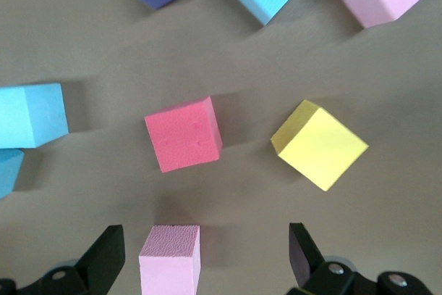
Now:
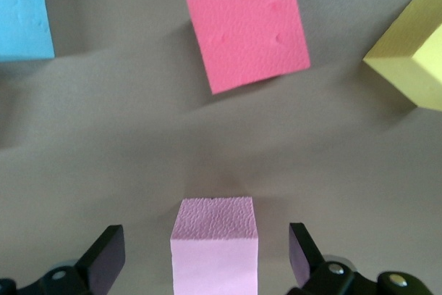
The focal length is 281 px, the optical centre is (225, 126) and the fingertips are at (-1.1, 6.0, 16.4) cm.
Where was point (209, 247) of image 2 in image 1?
[163, 262]
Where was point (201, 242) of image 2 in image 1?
[157, 258]
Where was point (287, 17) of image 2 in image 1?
[203, 132]
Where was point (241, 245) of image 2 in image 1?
[182, 261]
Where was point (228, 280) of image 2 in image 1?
[175, 283]
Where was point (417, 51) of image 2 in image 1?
[282, 150]
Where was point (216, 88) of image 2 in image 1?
[164, 170]
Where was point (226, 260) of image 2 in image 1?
[173, 270]
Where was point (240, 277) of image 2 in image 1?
[183, 282]
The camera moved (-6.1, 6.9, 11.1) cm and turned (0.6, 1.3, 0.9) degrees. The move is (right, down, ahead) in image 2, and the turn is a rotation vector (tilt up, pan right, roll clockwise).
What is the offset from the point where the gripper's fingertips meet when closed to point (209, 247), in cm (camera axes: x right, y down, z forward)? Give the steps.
In image 1: (163, 262)
Lens distortion: small
Corrected for the turn = (163, 262) rotated by (-0.6, -1.3, -0.9) degrees = (158, 267)
Shift in x = 158 - 209 = -51 px
Pixels from centre = 158 - 225 = -67 px
Depth = (focal length * move right - pixels from centre * move ahead) / shift = (281 * (-6.1) - (-67) * 11.1) / (-51) = (-1714.1 - (-743.7)) / (-51) = -970.4 / (-51) = 19.0 cm
Right of the camera = (x - centre x) * depth / focal length = (209 - 225) * 19.0 / 281 = -1.1 cm
Down from the camera = (y - centre y) * depth / focal length = (247 - 126) * 19.0 / 281 = 8.2 cm
Offset = (right, down, depth) - fingertips = (-1.1, 8.2, 19.0) - (-1.1, 6.0, 16.4) = (0.0, 2.2, 2.6) cm
Between the fingers? no
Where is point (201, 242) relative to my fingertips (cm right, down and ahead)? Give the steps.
In image 1: (157, 258)
Lens distortion: small
Corrected for the turn = (157, 258) rotated by (-0.6, -1.3, -0.9) degrees = (152, 263)
Shift in x = 152 - 201 = -49 px
Pixels from centre = 152 - 225 = -73 px
Depth = (focal length * move right - pixels from centre * move ahead) / shift = (281 * (-6.1) - (-73) * 11.1) / (-49) = (-1714.1 - (-810.3)) / (-49) = -903.8 / (-49) = 18.4 cm
Right of the camera = (x - centre x) * depth / focal length = (201 - 225) * 18.4 / 281 = -1.6 cm
Down from the camera = (y - centre y) * depth / focal length = (242 - 126) * 18.4 / 281 = 7.6 cm
Offset = (right, down, depth) - fingertips = (-1.6, 7.6, 18.4) - (-1.1, 6.0, 16.4) = (-0.5, 1.6, 2.0) cm
Between the fingers? no
